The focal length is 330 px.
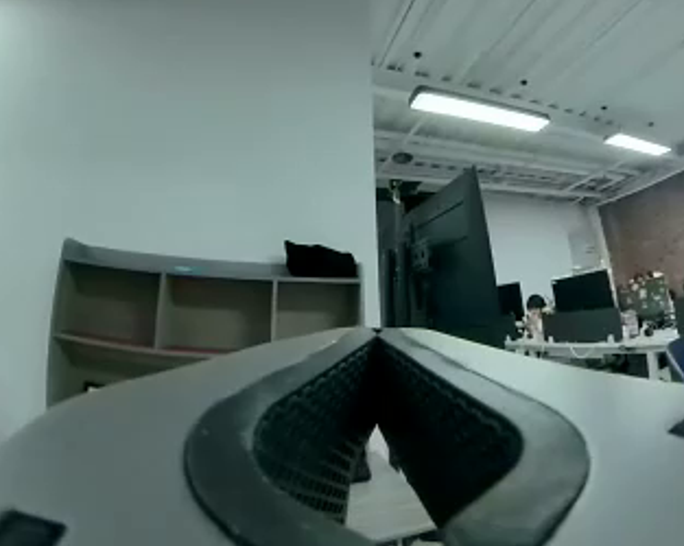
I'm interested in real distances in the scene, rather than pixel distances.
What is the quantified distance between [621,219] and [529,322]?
3.242 metres

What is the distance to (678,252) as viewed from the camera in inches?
139.92

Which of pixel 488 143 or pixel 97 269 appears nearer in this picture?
pixel 97 269

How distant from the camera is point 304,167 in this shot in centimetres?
117.1

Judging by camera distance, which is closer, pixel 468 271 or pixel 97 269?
pixel 97 269

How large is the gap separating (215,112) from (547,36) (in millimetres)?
2307

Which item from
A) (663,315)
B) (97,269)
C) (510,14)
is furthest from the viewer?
(663,315)

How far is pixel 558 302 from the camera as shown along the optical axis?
2.678 metres

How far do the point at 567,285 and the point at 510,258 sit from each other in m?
1.788

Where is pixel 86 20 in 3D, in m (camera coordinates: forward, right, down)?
(0.989, -1.199, -0.997)

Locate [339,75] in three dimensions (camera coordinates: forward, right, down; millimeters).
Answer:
(1256, -24, -849)

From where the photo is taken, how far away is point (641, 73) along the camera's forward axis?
1897mm

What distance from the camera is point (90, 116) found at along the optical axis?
989mm

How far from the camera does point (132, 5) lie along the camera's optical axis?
3.434ft

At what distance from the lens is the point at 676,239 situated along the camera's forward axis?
355.8 cm

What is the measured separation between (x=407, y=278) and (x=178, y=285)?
1026mm

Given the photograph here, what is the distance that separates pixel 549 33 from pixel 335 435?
2.712 meters

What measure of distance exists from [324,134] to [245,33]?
24.12 inches

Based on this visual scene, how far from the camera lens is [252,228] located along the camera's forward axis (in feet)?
3.632

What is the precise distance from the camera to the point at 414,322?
1686mm

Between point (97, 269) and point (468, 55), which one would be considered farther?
point (468, 55)

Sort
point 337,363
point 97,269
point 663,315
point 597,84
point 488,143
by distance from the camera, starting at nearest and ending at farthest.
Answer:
point 337,363 → point 97,269 → point 663,315 → point 597,84 → point 488,143

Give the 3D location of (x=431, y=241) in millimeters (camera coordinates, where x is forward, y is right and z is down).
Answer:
(1549, 425, -139)
